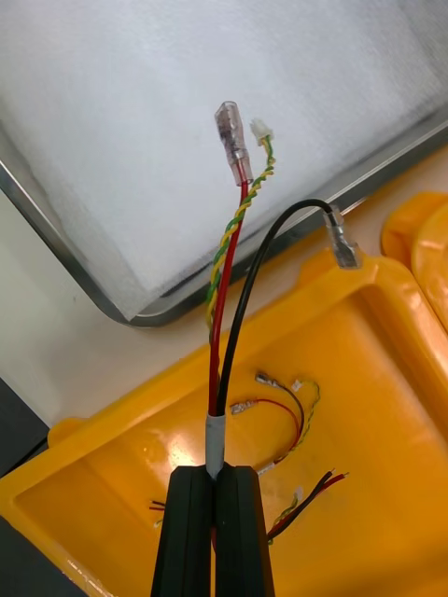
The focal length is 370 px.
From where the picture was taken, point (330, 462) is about 293 millimeters away.
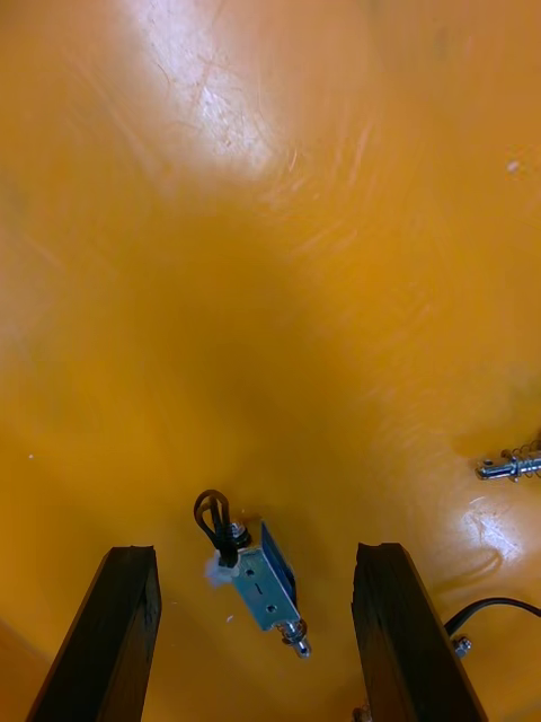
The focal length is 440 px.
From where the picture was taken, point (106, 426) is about 132 millimeters away.
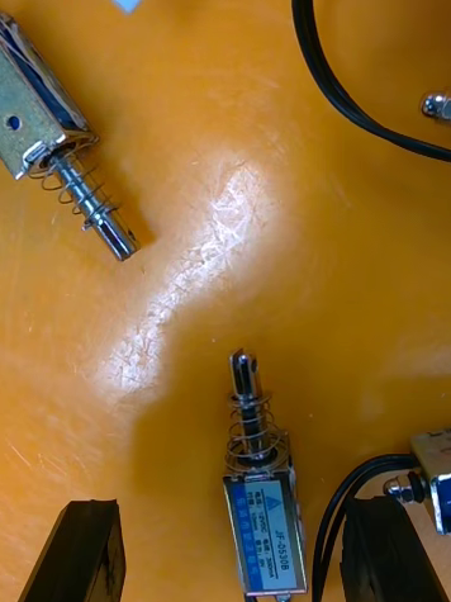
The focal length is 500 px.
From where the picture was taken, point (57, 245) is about 108 millimeters away.
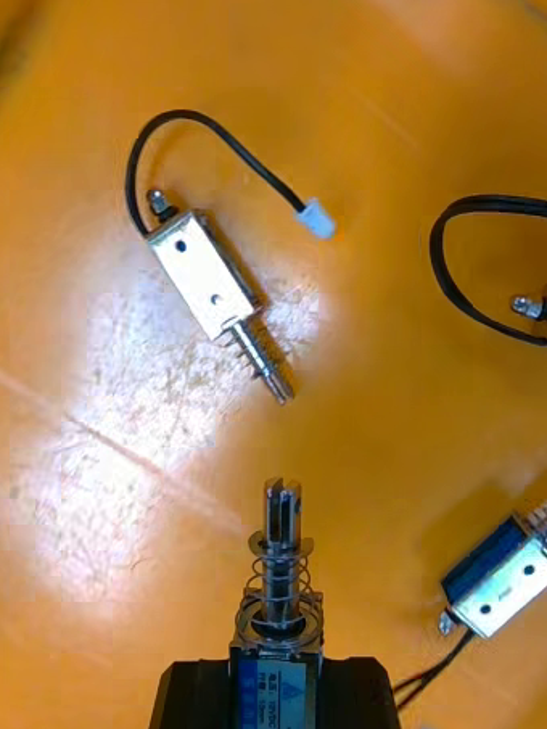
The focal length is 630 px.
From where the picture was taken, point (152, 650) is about 183 millimeters away.
